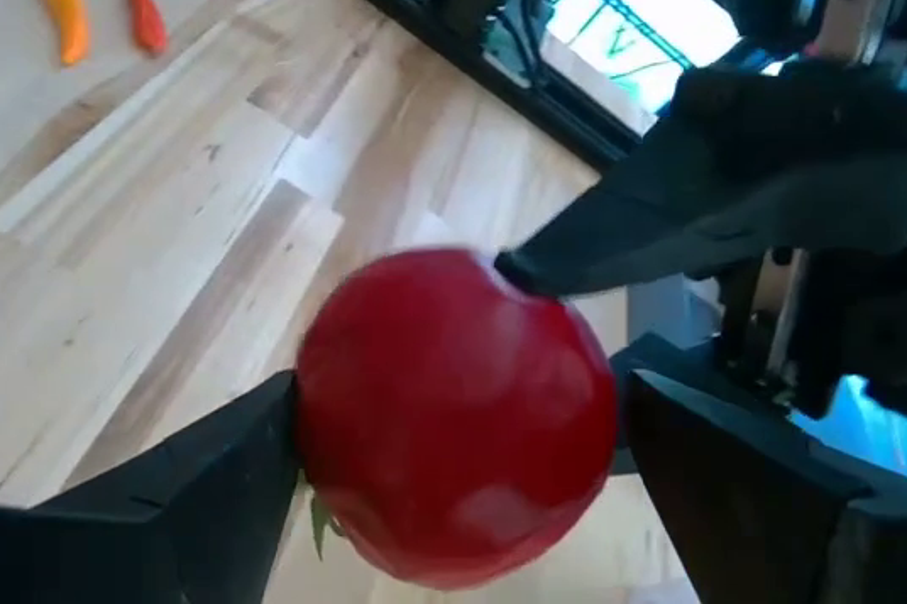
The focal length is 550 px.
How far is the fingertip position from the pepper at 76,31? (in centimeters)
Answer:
Around 30.9 centimetres
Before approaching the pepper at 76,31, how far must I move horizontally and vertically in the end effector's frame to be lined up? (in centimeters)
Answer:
19.4 centimetres to the left, then 8.9 centimetres up
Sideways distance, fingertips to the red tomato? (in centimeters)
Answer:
0.5 centimetres to the left
